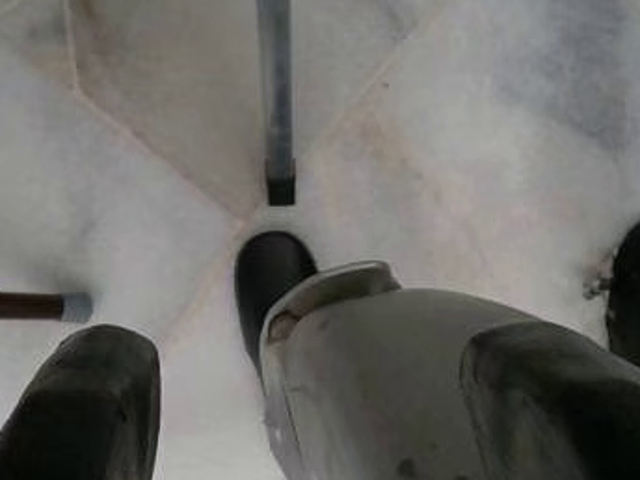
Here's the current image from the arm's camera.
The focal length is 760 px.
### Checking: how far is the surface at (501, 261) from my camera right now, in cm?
Around 64.1 cm.

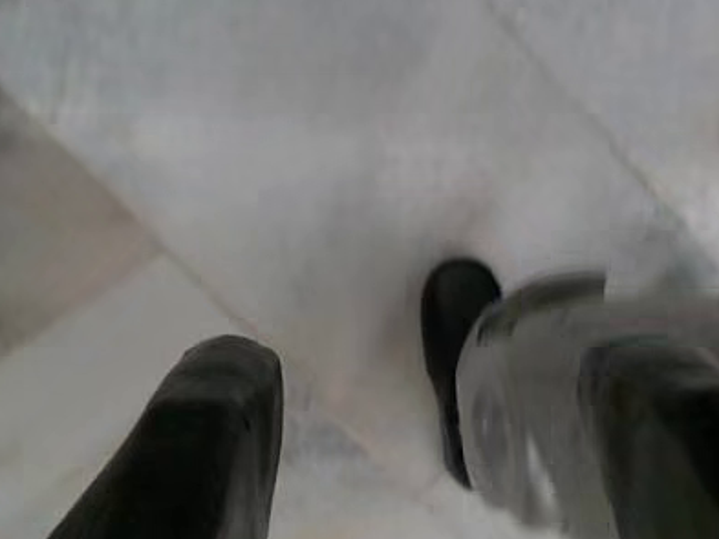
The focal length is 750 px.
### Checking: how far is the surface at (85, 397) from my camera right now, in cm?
Around 63.4 cm.

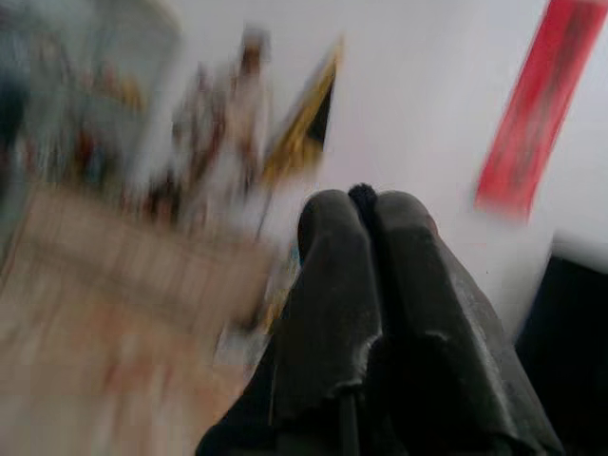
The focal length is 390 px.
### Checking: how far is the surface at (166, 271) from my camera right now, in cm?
Around 89.8 cm.

